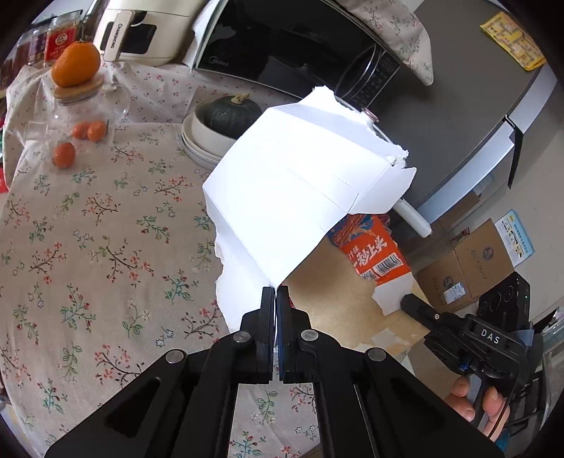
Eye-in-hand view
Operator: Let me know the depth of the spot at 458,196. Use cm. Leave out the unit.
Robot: 45.5
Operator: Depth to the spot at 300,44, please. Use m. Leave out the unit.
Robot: 0.333
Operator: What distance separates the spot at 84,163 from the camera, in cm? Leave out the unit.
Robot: 24.9
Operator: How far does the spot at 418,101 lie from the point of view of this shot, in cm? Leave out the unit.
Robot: 50.4
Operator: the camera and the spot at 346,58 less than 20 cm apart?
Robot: no
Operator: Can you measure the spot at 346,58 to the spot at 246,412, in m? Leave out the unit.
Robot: 0.615
